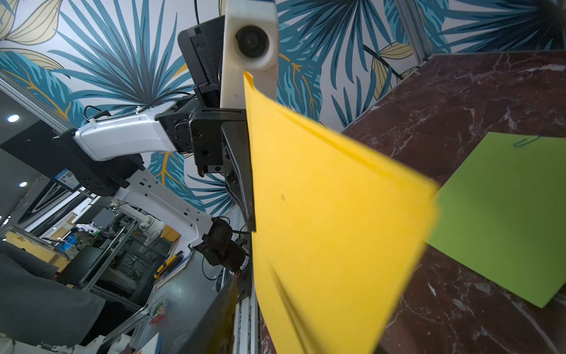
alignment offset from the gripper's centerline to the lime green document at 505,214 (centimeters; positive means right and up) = (29, -7)
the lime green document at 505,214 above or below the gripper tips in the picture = above
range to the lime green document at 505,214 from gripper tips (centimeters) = 33
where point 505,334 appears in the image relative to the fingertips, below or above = below
